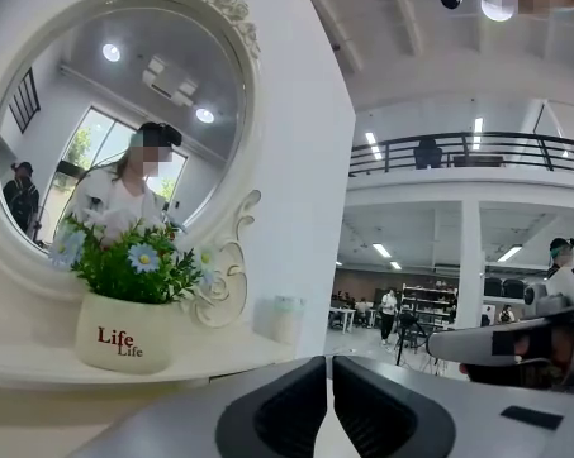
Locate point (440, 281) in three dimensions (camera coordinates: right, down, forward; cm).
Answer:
(363.8, 116.6, 351.1)

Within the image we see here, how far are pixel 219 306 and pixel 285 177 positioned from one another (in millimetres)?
371

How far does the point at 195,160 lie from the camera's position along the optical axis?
1.232 feet

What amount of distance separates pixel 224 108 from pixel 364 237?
4.102 m

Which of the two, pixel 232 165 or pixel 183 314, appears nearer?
pixel 183 314

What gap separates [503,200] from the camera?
1459 millimetres

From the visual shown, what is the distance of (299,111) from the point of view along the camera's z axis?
598mm

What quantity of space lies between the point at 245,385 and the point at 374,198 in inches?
117.65

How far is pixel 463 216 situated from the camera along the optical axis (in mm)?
1748

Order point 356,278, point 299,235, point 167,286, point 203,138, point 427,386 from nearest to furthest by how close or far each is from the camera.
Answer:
point 427,386
point 167,286
point 203,138
point 299,235
point 356,278

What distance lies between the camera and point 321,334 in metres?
0.685

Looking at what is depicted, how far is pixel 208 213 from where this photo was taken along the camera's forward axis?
0.354 metres

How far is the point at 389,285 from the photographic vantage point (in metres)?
4.116

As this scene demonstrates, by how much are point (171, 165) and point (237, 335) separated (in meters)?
0.359

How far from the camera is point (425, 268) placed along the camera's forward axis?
3812mm

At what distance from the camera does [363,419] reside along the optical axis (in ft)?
0.178

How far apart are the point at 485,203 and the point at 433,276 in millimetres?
2710

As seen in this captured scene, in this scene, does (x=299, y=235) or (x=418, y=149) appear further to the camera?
(x=418, y=149)

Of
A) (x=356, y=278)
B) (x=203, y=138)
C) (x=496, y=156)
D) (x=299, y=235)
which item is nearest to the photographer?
(x=203, y=138)

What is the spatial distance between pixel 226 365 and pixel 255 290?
0.218 metres

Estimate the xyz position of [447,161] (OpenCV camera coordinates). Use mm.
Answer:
(2447, -1202, 2342)

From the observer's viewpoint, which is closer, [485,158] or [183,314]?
[183,314]

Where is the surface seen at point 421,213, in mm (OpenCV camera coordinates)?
(2124, -330, 2614)
